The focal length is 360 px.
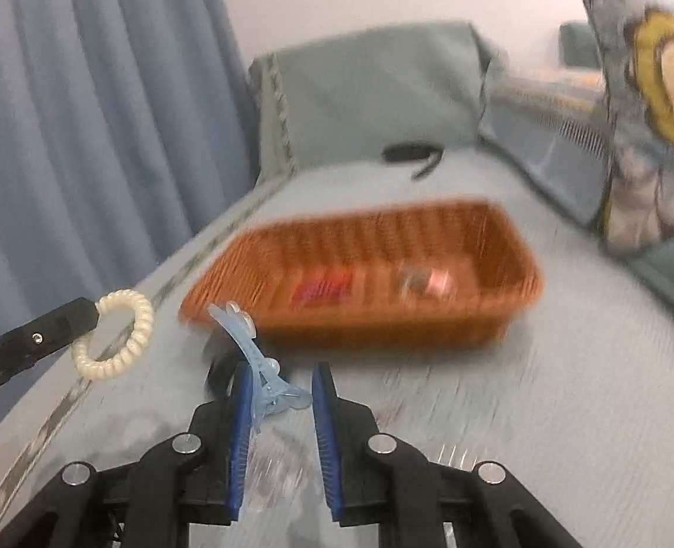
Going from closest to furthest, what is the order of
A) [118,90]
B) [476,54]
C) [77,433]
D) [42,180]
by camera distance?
[77,433]
[42,180]
[118,90]
[476,54]

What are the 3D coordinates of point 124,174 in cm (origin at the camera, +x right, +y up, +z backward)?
(-43.7, 21.5, -64.5)

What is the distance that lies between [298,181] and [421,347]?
0.814 meters

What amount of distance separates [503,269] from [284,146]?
3.315ft

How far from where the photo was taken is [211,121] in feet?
3.320

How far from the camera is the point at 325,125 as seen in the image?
43.78 inches

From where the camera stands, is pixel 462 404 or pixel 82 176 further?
pixel 82 176

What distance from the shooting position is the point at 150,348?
0.356m

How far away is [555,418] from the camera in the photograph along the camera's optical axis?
195mm

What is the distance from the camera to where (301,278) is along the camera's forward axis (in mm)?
399

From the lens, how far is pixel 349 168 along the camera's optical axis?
1042 millimetres

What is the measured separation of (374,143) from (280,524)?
109.2cm

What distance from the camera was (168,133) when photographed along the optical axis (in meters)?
0.792

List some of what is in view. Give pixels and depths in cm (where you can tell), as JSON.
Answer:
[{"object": "blue hair clip", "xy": [250, 346]}, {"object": "wicker basket", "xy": [373, 317], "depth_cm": 23.2}]

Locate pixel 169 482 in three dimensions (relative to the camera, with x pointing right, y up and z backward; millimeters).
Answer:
(-33, -43, -59)

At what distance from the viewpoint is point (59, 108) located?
19.40 inches

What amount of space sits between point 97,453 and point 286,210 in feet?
1.926

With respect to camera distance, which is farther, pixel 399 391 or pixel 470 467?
pixel 399 391
